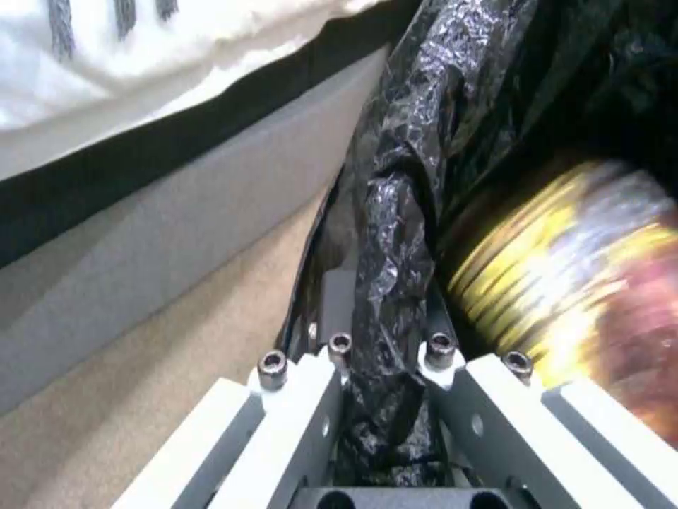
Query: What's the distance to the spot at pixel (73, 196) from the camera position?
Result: The spot at pixel (73, 196) sits about 35.8cm away.
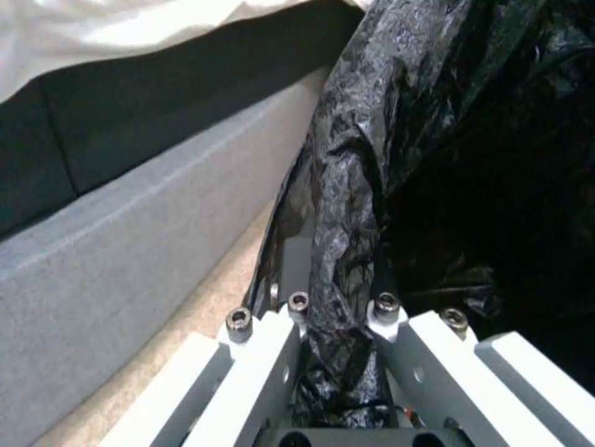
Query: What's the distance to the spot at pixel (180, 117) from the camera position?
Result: The spot at pixel (180, 117) sits about 40.6cm away.
